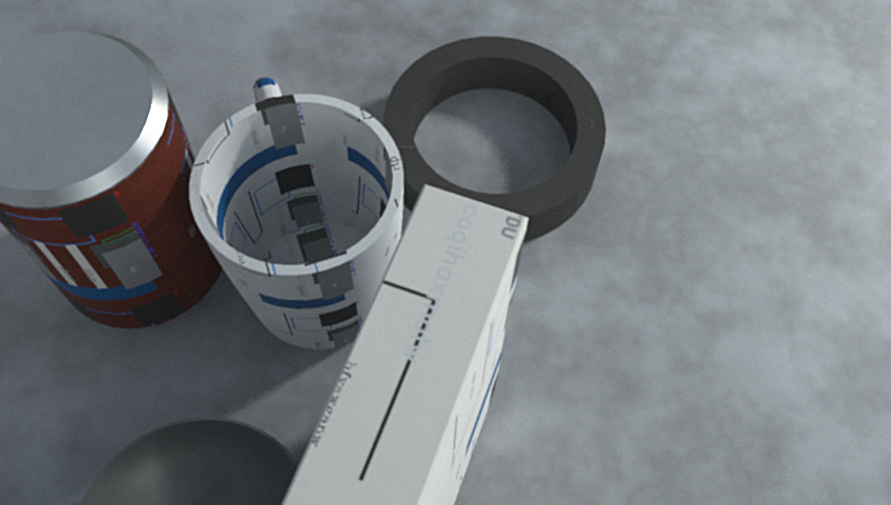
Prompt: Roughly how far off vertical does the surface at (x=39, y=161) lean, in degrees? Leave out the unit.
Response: 90

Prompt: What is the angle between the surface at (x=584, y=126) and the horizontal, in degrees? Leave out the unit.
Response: 0

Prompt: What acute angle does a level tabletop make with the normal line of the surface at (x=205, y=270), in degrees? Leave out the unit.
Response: 0

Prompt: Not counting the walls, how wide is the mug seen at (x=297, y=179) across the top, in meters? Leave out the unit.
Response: 0.07

